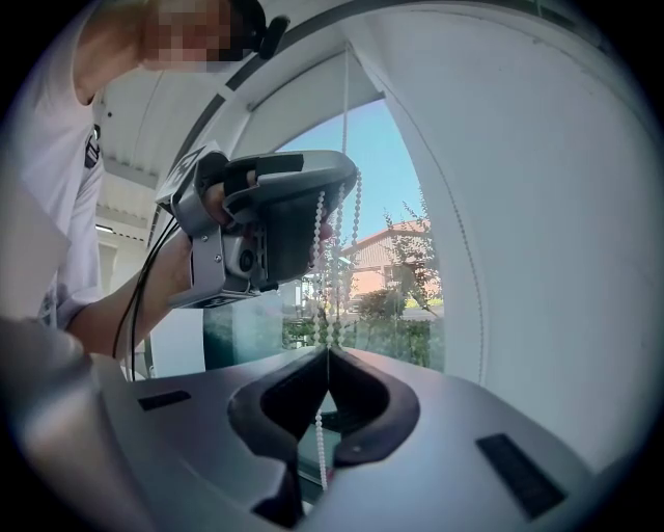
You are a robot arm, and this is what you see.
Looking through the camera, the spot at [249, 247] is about 113 millimetres away.
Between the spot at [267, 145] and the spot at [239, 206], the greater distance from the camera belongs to the spot at [267, 145].
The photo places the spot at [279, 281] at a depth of 146 millimetres.
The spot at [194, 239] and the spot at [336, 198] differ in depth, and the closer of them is the spot at [194, 239].
